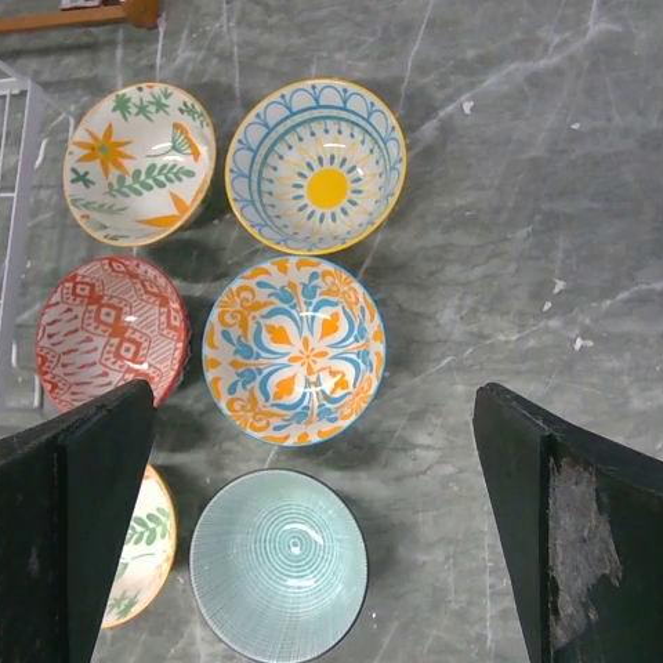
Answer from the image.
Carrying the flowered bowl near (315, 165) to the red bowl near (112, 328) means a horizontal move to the left in the frame.
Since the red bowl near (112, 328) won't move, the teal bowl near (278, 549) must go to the left in the image to meet it.
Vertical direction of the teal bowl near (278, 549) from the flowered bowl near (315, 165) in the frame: down
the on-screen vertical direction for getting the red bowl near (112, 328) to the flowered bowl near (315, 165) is up
